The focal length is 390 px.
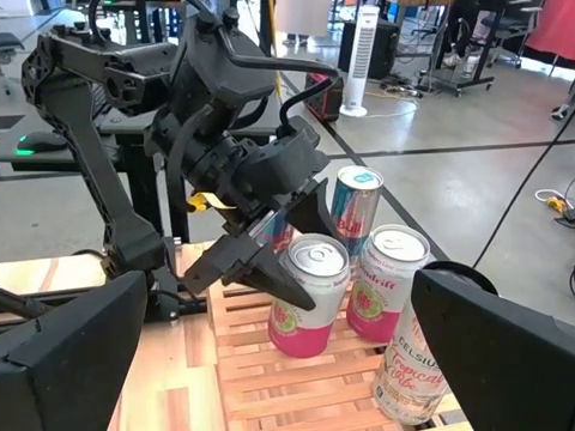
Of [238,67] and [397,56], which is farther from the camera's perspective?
[397,56]

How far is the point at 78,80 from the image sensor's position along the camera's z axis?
0.49 m

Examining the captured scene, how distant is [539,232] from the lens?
2.42 meters

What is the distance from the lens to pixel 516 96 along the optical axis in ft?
14.61

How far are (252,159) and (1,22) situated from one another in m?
4.36

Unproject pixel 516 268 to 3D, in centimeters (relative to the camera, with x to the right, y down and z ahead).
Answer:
(118.1, 27.8, 213.7)

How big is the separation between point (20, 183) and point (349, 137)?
248.5 cm

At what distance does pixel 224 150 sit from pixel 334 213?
0.649 feet

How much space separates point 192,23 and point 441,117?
154.72 inches

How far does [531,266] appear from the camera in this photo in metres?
2.16

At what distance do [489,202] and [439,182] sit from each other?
0.34m

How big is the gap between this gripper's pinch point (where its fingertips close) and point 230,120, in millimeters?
210

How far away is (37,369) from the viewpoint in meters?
0.06

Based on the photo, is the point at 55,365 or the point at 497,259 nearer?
the point at 55,365

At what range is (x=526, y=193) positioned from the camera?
109.56 inches

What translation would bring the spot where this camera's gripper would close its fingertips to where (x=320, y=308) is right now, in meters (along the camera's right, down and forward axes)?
(0.030, 0.065, 0.248)

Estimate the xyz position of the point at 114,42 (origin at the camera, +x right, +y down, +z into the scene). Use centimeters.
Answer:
(-19.3, -19.3, 41.4)

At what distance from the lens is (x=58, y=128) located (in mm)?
497

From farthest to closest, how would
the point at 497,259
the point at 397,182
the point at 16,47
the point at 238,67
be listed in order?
the point at 16,47 → the point at 397,182 → the point at 497,259 → the point at 238,67

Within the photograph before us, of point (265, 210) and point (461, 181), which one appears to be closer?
point (265, 210)

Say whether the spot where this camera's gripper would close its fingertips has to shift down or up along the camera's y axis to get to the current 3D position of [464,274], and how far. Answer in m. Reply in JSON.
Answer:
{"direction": "down", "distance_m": 0.026}

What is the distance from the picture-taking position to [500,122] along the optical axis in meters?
3.80

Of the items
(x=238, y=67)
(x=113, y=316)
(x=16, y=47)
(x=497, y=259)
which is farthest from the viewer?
(x=16, y=47)

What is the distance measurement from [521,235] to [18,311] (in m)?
2.54

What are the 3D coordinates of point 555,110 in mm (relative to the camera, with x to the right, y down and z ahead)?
(2575, -1015, 4032)

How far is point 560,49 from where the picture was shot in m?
4.93

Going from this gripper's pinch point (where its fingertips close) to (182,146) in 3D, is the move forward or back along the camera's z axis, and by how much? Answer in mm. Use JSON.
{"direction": "forward", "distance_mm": 188}
